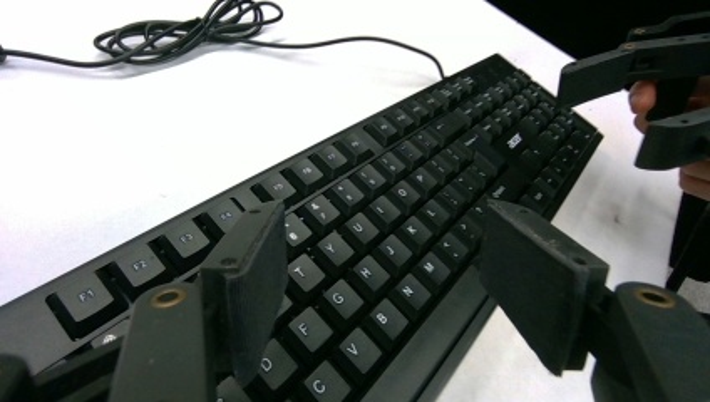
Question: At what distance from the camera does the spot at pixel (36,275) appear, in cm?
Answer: ~14.2 cm

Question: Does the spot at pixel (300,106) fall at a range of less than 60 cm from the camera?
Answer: yes

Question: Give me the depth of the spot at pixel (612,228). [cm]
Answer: ~27.5 cm

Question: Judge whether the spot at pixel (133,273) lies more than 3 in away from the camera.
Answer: yes

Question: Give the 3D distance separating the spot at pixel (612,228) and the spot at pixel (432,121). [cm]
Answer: ~16.2 cm

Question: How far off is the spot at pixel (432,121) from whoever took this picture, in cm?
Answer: ~25.5 cm

